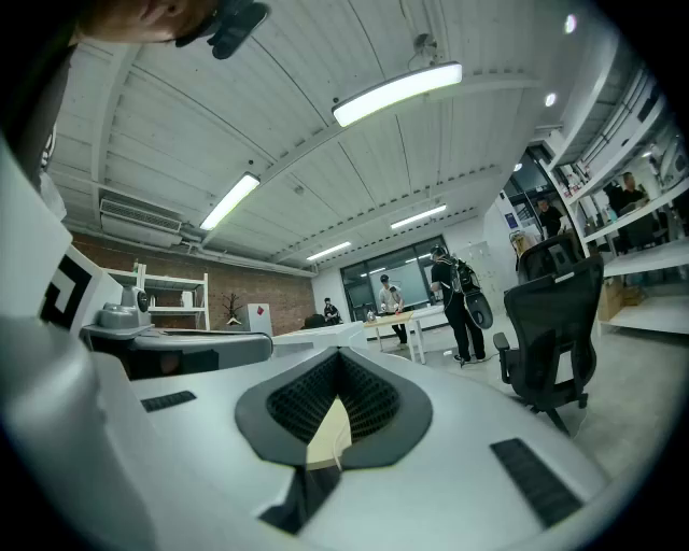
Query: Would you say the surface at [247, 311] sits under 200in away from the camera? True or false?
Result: true
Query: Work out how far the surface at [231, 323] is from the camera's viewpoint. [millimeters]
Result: roughly 2610mm
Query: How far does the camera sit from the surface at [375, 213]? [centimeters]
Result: roughly 324cm
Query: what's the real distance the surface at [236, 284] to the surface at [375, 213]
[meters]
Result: roughly 3.49m
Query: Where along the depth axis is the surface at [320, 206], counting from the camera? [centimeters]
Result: roughly 283cm
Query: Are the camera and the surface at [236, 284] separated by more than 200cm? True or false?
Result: true
